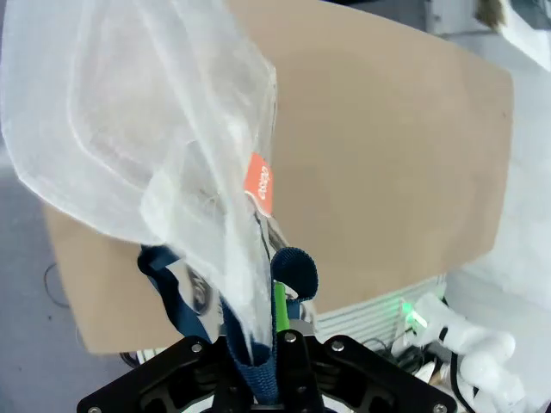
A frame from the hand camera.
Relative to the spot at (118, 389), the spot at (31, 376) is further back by 102 cm.
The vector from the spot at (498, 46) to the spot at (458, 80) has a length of 104 cm.
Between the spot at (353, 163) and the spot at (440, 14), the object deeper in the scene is the spot at (440, 14).
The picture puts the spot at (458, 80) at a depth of 63 cm.
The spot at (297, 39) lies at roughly 47 cm from the camera.
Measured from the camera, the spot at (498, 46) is 114 cm away.
